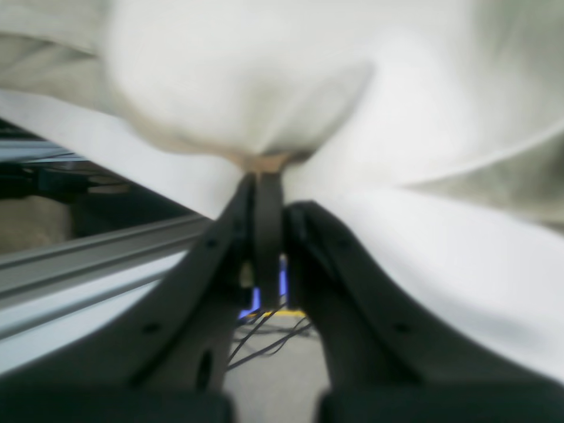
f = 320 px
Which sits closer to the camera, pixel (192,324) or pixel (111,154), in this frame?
pixel (192,324)
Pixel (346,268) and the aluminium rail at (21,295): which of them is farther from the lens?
the aluminium rail at (21,295)
